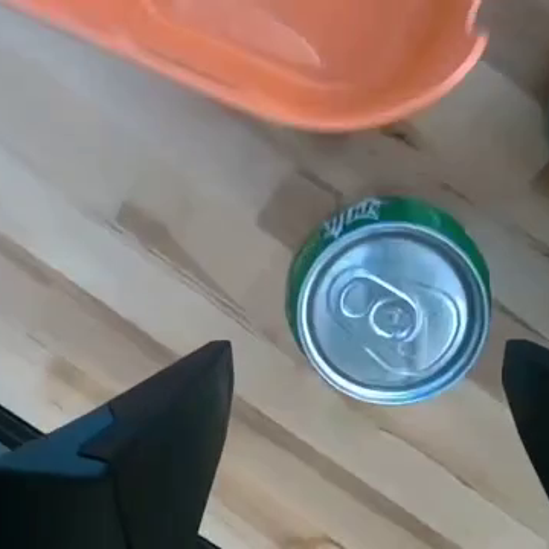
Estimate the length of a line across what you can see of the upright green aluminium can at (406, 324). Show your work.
Real span ≈ 6.2 cm
Endpoints: (334, 215), (449, 388)
Apparent span = √((449 - 334)² + (388 - 215)²) = 208 px
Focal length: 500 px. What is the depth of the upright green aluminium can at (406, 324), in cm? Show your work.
Distance from the camera = focal length · real span / apparent span = 500 · 6.2 / 208 = 14.9 cm
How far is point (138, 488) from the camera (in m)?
0.064
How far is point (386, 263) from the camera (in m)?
0.138
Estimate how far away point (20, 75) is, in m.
0.249
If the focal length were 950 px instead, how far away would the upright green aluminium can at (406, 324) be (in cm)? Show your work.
Distance from the camera = focal length · real span / apparent span = 950 · 6.2 / 208 = 28.3 cm
